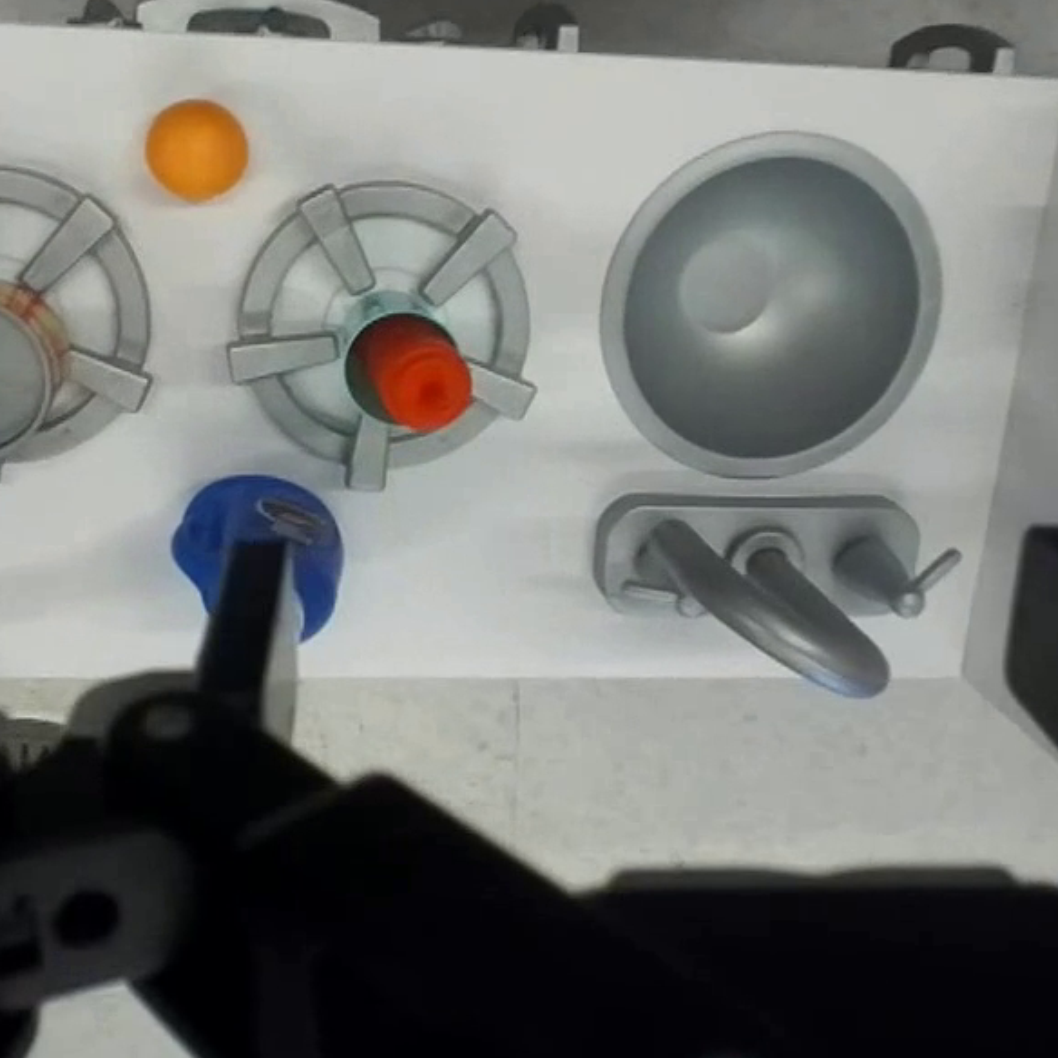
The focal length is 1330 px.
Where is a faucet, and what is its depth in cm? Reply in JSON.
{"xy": [792, 625], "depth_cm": 54.4}
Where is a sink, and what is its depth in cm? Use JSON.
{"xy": [776, 307], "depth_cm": 64.2}
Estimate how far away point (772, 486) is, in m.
0.660
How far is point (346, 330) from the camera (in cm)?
59.1
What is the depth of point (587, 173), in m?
0.608
